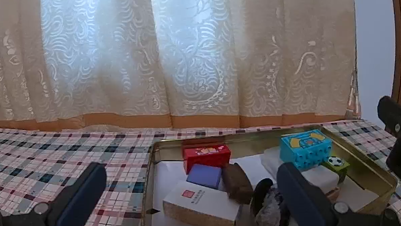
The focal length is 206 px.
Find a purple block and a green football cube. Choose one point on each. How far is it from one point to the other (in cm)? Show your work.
Purple block: pixel (204, 175), depth ≈ 24.6 cm
Green football cube: pixel (335, 164), depth ≈ 22.1 cm
Offset in the image plane ≈ 18.0 cm
Depth offset = 24.6 - 22.1 = 2.5 cm
Straight-line distance = √(offset in the image plane² + depth offset²) = √(18.0² + 2.5²) = 18.2 cm
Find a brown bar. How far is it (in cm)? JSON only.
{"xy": [237, 182], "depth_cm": 20.3}
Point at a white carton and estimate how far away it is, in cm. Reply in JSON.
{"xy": [200, 206], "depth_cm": 18.7}
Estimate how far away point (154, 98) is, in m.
0.423
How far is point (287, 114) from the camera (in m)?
0.441
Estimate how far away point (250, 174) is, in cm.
27.6
